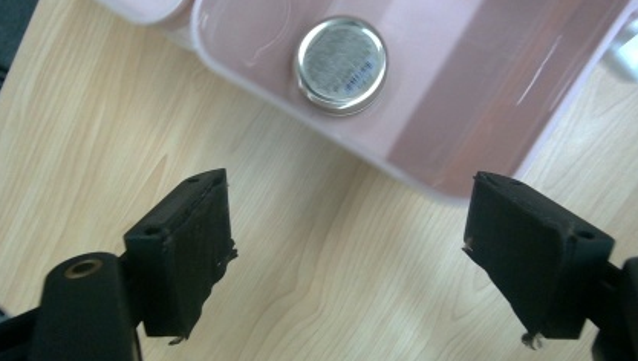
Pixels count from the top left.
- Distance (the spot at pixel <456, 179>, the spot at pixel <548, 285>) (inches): 7.4
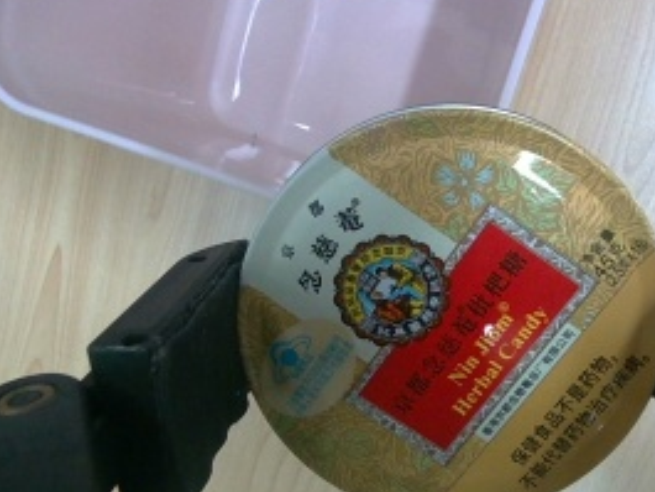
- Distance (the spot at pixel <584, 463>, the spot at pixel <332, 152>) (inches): 2.6
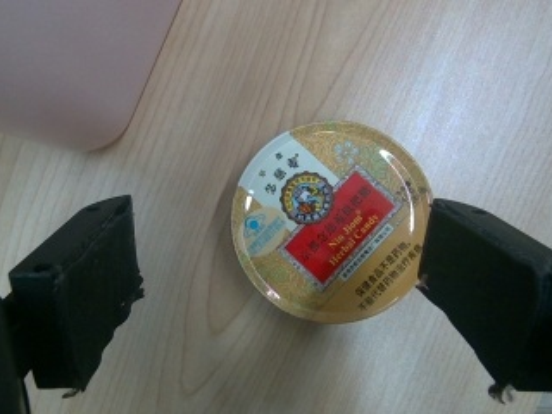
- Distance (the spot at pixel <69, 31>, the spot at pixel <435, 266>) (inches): 4.4
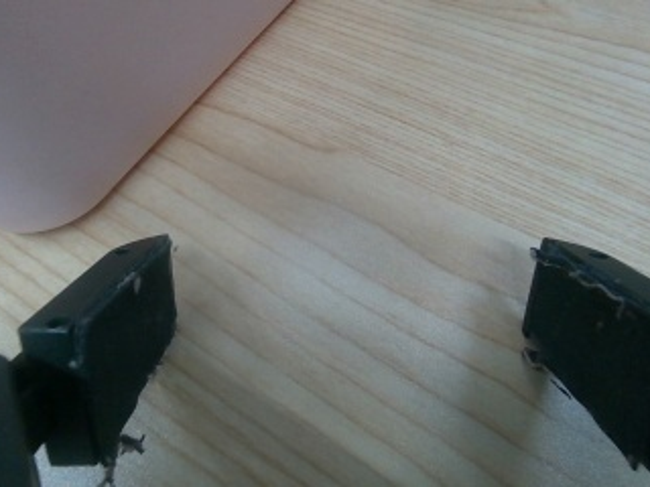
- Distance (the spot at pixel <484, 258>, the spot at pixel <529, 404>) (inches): 1.7
